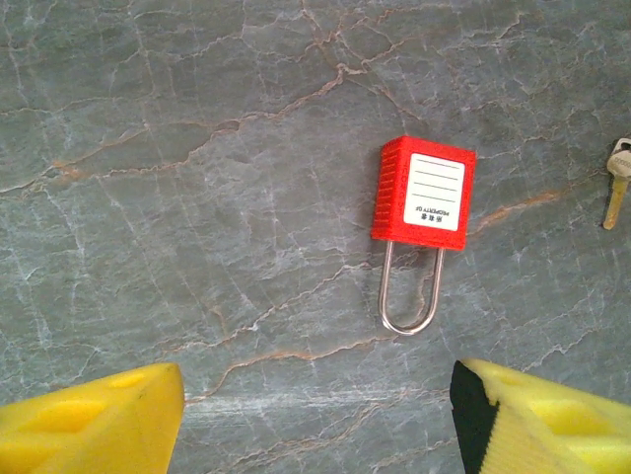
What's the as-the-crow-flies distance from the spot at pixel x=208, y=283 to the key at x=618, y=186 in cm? Straight line: 23.3 centimetres.
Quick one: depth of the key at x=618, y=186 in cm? Around 22.1 centimetres.
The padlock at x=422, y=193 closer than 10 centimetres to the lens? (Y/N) N
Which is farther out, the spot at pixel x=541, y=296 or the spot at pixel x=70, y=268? The spot at pixel x=541, y=296, I'd say.
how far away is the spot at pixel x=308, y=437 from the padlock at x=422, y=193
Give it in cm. They're about 12.2 centimetres apart.
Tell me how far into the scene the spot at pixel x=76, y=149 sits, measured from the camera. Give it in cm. Estimated at 15.0 centimetres.
